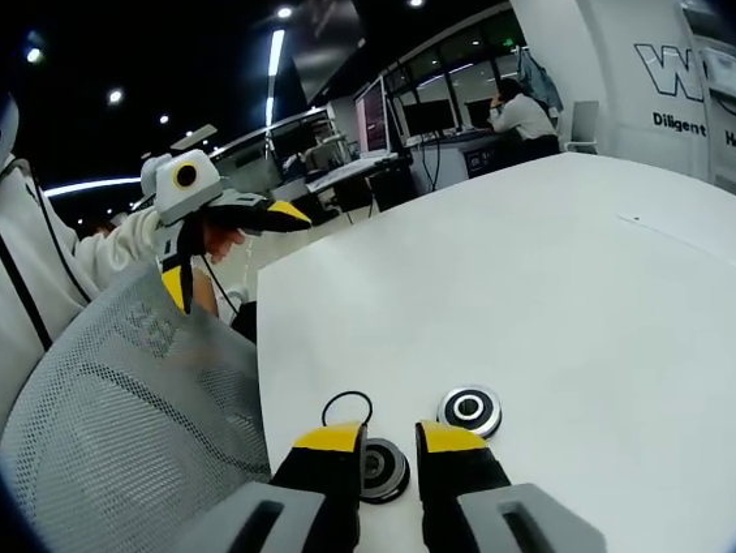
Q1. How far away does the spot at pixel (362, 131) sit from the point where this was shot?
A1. 88.8 centimeters

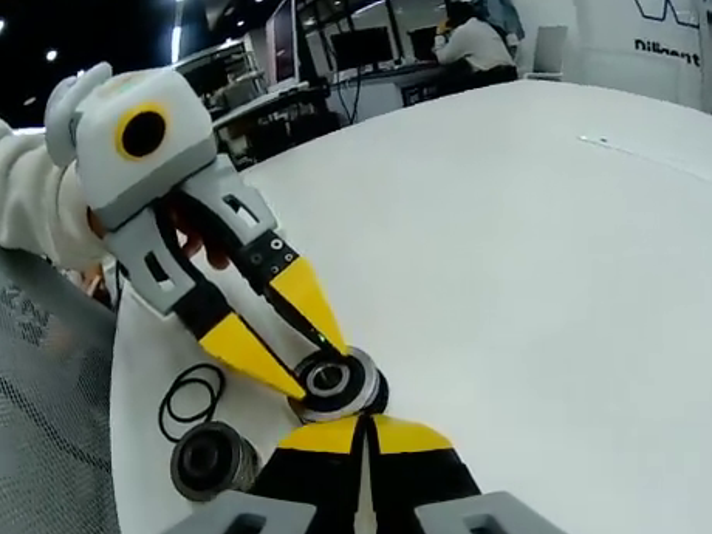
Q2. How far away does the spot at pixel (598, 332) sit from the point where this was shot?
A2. 13.1 centimeters

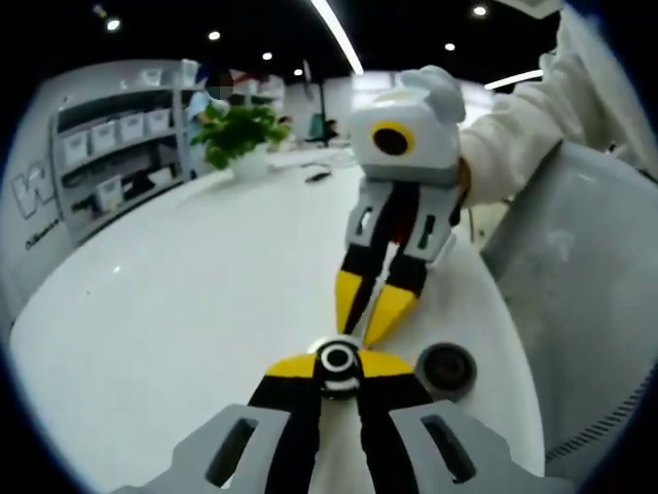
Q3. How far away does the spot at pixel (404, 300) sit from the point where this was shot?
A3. 13.1 centimeters

